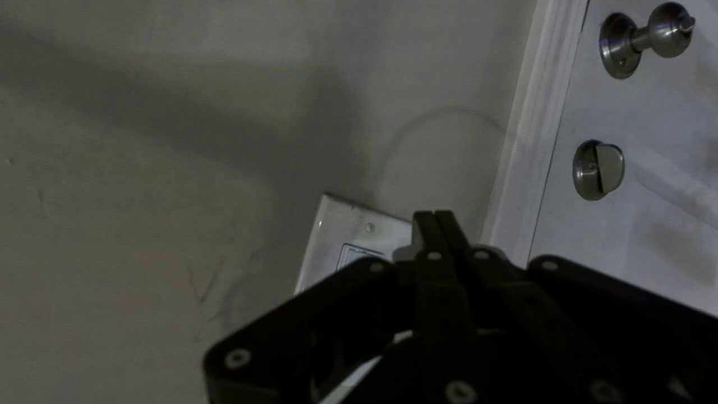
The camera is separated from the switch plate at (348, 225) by 0.29 m.
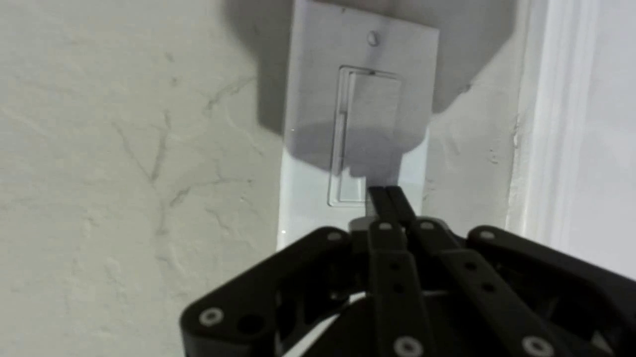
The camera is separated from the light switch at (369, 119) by 0.18 m.
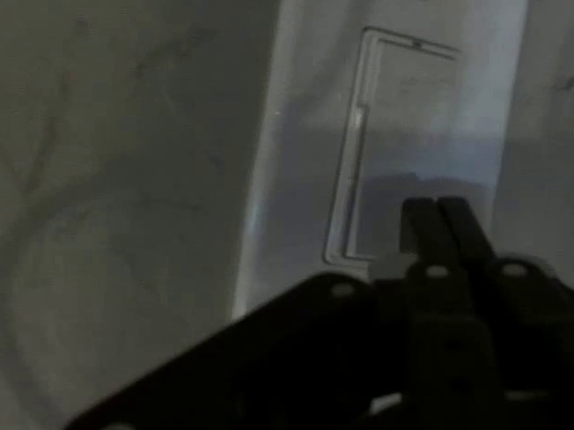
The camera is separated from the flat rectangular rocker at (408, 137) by 0.20 m.
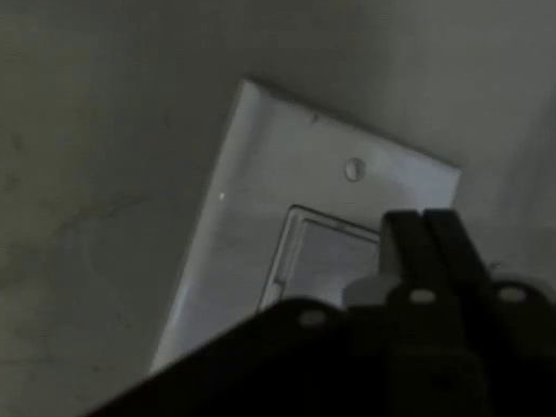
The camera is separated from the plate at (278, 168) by 0.22 m.
